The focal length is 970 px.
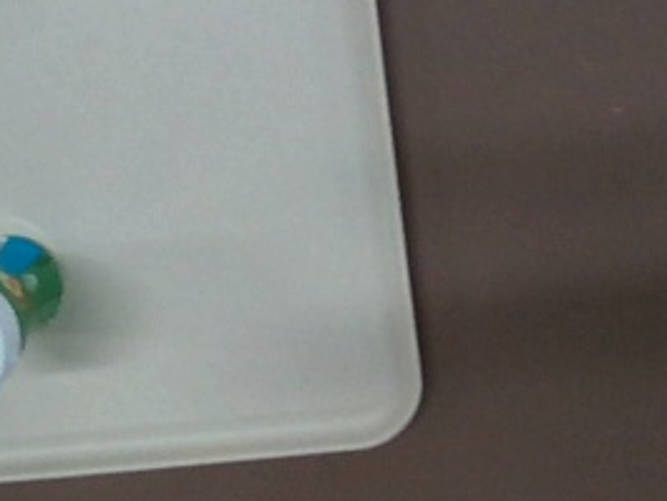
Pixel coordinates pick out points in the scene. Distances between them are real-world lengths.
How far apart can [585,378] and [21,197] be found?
286mm

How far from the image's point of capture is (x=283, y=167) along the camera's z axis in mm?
452

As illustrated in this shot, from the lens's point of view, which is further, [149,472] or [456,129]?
[149,472]

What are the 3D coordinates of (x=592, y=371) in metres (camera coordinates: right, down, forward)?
(0.126, 0.058, 0.478)

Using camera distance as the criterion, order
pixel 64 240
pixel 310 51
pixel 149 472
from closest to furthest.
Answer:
pixel 310 51, pixel 64 240, pixel 149 472

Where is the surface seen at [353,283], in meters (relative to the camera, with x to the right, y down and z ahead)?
(0.010, 0.015, 0.467)

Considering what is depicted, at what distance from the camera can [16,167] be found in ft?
1.503

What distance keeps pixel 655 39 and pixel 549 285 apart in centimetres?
12.4

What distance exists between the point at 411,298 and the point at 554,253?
2.80 inches

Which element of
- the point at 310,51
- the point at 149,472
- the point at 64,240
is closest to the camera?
the point at 310,51

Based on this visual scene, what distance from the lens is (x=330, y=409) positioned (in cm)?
48.6

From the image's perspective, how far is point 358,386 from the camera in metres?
0.482

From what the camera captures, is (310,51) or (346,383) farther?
(346,383)

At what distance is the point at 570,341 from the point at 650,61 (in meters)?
0.138

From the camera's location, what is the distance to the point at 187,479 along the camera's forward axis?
0.504 meters

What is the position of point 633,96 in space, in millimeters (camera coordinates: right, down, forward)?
(136, -70, 438)

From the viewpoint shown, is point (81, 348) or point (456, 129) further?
point (81, 348)

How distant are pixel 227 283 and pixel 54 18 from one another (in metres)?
0.148

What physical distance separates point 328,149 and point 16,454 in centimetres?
22.7

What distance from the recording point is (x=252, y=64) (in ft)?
1.440

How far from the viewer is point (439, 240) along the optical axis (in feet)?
1.514

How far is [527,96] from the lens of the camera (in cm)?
44.0

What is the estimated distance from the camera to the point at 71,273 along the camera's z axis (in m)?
0.472
